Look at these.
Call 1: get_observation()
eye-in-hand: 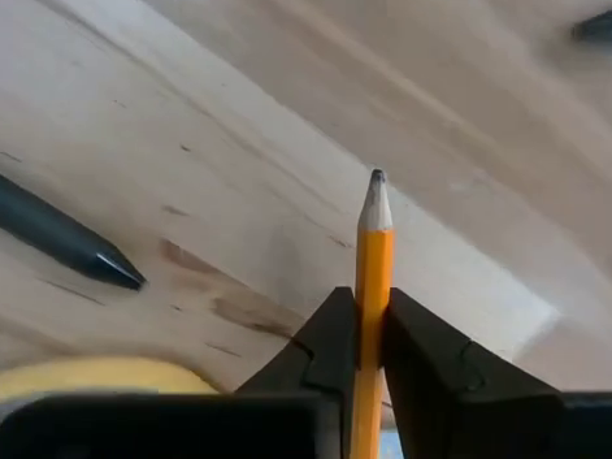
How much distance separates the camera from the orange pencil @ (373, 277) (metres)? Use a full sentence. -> The camera sees the orange pencil @ (373, 277) at a depth of 0.088 metres.
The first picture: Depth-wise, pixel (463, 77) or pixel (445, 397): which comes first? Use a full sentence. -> From the camera's viewpoint, the closer of pixel (463, 77) and pixel (445, 397) is pixel (445, 397).
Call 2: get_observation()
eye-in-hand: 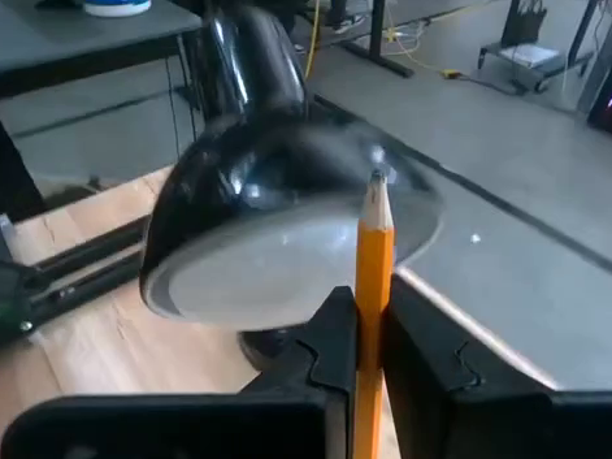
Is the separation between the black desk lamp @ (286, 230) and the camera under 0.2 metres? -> Yes.
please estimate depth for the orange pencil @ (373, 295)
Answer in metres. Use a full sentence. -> The estimated depth of the orange pencil @ (373, 295) from the camera is 0.087 metres.
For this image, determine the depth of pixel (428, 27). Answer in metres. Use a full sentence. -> Pixel (428, 27) appears at a camera distance of 3.236 metres.
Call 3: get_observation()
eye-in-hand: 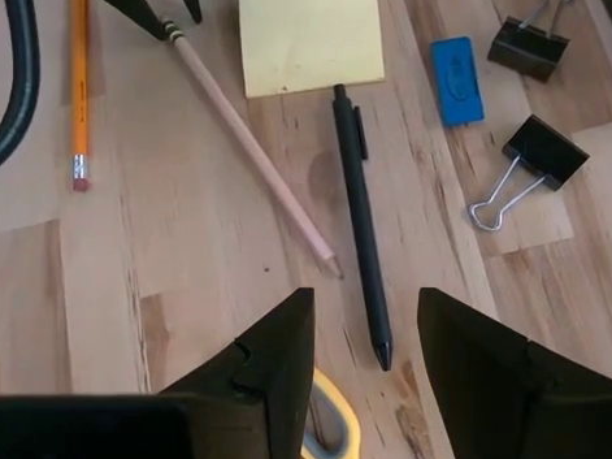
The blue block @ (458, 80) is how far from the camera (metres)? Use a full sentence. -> Looking through the camera, the blue block @ (458, 80) is about 0.208 metres away.
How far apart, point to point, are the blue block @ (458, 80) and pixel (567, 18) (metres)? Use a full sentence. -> Pixel (567, 18) lies at a distance from the blue block @ (458, 80) of about 0.068 metres.
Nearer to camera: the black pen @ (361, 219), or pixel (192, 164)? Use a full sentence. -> Checking the black pen @ (361, 219) against pixel (192, 164), the one with less depth is the black pen @ (361, 219).
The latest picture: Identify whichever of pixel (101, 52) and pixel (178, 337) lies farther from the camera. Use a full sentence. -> Between pixel (178, 337) and pixel (101, 52), the one that lies farther from the camera is pixel (101, 52).
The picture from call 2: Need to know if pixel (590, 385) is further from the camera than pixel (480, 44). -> No.
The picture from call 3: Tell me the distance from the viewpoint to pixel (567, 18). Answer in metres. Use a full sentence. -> Measured from the camera, pixel (567, 18) is 0.209 metres away.
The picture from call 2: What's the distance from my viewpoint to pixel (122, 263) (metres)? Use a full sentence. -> The estimated depth of pixel (122, 263) from the camera is 0.497 metres.
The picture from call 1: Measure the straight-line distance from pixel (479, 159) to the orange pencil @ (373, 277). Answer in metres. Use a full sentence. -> Going straight from pixel (479, 159) to the orange pencil @ (373, 277) covers 0.045 metres.
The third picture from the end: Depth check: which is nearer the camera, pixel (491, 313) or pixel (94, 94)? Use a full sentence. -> Weighing pixel (491, 313) against pixel (94, 94) for camera distance, the nearer is pixel (94, 94).
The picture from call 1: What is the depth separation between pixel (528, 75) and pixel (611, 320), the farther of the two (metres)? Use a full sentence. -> With pixel (528, 75) set to zero depth, pixel (611, 320) sits at 0.028 metres.
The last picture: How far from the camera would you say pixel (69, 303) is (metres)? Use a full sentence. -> From the lens, pixel (69, 303) is about 0.237 metres away.
